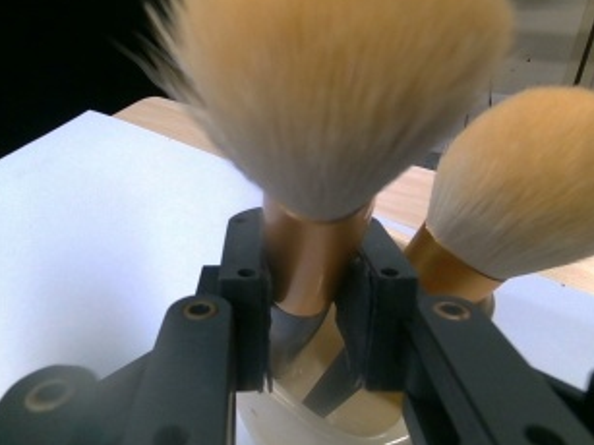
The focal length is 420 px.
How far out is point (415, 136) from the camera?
0.062 m

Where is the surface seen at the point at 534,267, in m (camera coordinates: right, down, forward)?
(0.064, 0.012, 0.119)

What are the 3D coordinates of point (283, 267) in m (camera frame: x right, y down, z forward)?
(-0.003, 0.009, 0.088)

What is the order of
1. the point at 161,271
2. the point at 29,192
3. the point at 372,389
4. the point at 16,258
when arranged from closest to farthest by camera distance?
the point at 372,389 < the point at 161,271 < the point at 16,258 < the point at 29,192

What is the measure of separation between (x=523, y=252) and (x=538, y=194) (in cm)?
1.7

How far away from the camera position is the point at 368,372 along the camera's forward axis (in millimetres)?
83

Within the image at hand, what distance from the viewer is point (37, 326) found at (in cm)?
29.2

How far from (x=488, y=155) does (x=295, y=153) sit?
70 millimetres

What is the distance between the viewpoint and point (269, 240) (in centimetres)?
8.5

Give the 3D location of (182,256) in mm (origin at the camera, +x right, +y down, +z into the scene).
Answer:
(-91, 27, 329)

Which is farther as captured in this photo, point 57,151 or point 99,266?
point 57,151

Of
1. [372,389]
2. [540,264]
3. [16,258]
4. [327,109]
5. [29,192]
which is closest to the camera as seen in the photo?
[327,109]

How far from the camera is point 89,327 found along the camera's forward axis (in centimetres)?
28.5

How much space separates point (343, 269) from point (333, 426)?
0.038 m

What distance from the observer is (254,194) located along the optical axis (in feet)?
1.247

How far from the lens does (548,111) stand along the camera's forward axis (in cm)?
10.8

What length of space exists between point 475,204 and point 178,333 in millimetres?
85

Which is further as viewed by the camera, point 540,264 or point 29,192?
point 29,192

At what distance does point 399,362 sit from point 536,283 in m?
0.233

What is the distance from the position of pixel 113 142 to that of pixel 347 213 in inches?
19.34

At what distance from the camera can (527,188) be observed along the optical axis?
10.6 cm

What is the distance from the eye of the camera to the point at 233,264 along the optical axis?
8.1 cm

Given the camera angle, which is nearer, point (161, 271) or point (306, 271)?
point (306, 271)
